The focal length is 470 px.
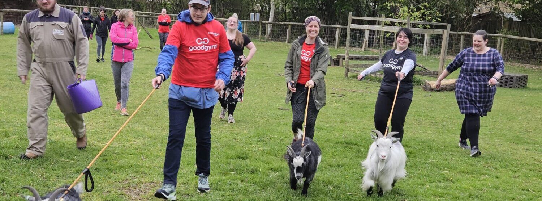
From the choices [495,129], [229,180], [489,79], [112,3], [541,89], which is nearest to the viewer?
[229,180]

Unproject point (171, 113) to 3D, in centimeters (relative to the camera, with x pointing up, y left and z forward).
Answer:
(-12, 93, 436)

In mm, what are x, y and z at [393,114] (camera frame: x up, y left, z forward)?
(-179, -1595, 6078)

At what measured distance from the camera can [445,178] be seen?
5.88 m

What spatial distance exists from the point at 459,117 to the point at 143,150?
7.04 meters

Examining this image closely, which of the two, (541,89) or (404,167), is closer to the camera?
(404,167)

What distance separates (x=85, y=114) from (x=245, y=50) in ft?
48.3

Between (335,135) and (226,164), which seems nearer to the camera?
(226,164)

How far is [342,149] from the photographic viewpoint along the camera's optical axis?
6996mm

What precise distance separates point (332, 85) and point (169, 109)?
399 inches

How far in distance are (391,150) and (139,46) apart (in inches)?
716

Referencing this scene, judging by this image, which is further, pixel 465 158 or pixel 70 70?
pixel 465 158

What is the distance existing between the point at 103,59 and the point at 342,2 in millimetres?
16756

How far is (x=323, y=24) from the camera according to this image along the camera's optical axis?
2678 centimetres

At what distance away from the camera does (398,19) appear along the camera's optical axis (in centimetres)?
1636

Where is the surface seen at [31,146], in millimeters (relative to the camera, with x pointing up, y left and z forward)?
(-523, 2745, 5367)

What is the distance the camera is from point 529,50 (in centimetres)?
2202

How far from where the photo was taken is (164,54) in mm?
4191

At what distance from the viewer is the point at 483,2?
23.7 metres

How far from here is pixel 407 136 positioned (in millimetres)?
8164

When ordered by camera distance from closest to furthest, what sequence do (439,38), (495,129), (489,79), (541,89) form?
(489,79) → (495,129) → (541,89) → (439,38)

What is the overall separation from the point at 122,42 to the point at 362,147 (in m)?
4.50

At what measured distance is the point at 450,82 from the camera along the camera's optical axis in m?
13.9
